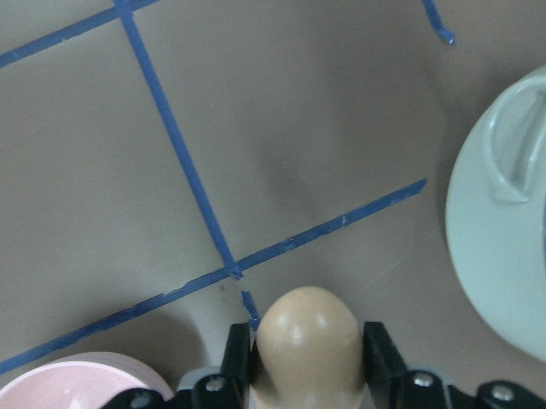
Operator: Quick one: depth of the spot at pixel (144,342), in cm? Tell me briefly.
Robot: The depth of the spot at pixel (144,342) is 33.8cm.
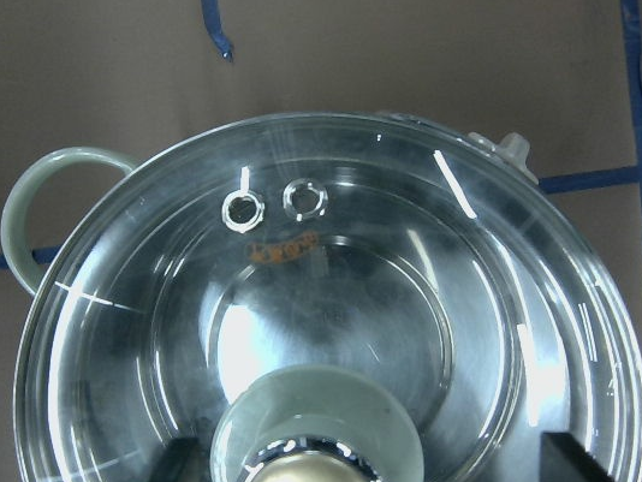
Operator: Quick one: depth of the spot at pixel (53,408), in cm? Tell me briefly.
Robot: The depth of the spot at pixel (53,408) is 22.4cm.
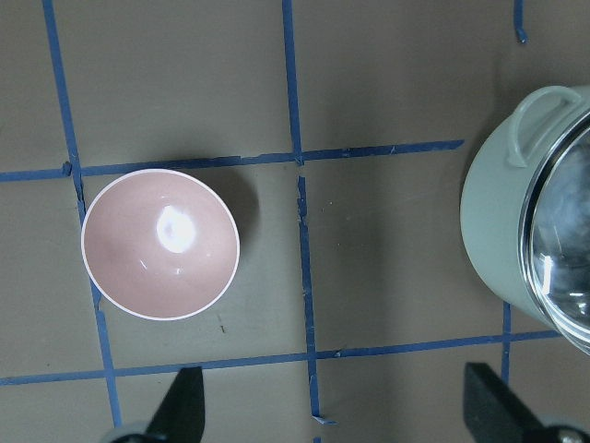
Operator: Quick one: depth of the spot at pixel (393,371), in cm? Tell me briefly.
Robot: The depth of the spot at pixel (393,371) is 51.7cm.
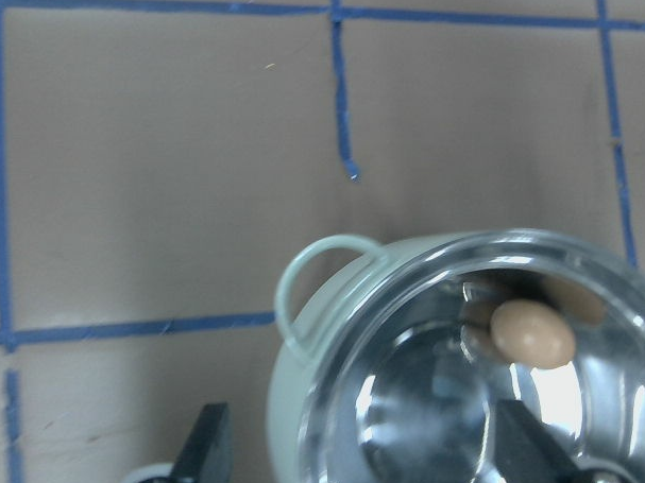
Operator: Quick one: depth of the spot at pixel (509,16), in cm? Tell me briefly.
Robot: The depth of the spot at pixel (509,16) is 40.6cm.
